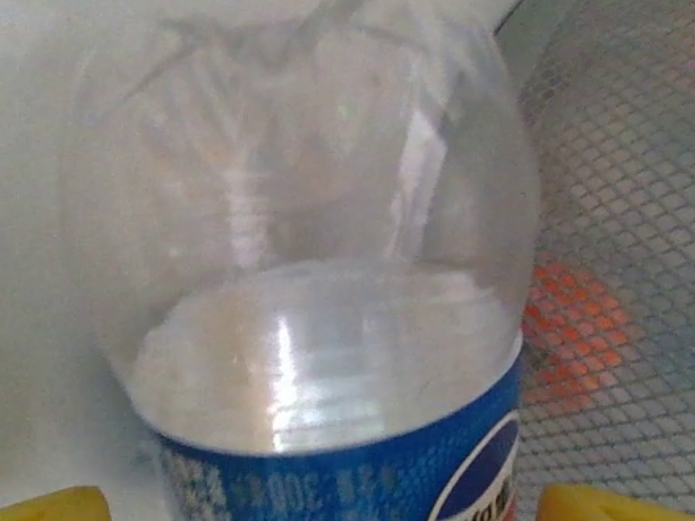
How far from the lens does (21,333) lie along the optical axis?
92 millimetres

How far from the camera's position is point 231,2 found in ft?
0.35

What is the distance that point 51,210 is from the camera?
0.09 metres

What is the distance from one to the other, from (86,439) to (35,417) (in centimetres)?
1.0

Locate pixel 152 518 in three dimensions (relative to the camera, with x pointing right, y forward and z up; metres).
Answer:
(-0.037, 0.115, -0.050)

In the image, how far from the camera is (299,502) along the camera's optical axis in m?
0.07

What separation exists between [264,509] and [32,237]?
2.11 inches

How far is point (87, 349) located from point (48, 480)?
23 millimetres

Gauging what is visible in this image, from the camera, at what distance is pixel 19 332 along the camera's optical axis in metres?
0.09

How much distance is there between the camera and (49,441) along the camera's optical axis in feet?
0.32

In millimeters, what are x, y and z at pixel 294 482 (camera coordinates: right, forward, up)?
(-6, 70, -26)

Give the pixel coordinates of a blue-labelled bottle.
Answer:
(311, 384)

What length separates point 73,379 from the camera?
99 millimetres

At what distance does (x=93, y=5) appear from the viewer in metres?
0.09

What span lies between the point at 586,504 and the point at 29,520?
0.07 m
